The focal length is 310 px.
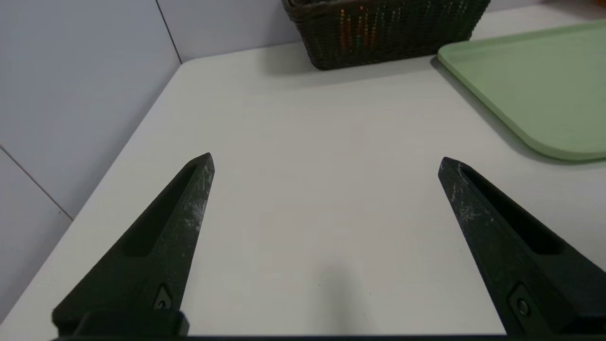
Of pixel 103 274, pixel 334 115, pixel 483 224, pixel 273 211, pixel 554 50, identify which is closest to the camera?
pixel 103 274

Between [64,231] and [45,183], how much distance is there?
0.162 feet

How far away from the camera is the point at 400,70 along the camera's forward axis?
1.397 ft

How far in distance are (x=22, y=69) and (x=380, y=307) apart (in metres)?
0.355

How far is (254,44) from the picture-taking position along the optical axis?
59.1 centimetres

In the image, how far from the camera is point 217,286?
21.0 centimetres

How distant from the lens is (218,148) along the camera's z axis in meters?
0.343

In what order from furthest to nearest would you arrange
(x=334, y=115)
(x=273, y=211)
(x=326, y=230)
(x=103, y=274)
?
(x=334, y=115), (x=273, y=211), (x=326, y=230), (x=103, y=274)

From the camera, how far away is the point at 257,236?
239mm

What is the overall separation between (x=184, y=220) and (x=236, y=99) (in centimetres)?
36.6

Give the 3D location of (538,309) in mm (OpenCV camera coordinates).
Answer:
(55, 32, 70)

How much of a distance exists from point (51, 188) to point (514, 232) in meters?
0.356

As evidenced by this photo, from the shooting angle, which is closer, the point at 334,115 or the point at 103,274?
the point at 103,274

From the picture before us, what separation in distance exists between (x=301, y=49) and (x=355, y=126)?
0.286 meters

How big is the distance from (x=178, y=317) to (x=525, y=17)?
0.682 metres

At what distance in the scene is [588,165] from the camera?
244 millimetres

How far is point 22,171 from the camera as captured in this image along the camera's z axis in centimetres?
25.8

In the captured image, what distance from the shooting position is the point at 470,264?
195 millimetres

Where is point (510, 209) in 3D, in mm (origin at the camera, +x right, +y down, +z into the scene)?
(61, 11, 88)

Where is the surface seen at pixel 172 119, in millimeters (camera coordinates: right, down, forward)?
(-177, -72, 413)

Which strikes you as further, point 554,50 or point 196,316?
point 554,50

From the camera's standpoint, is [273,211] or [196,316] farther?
[273,211]

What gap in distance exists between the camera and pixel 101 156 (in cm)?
35.7
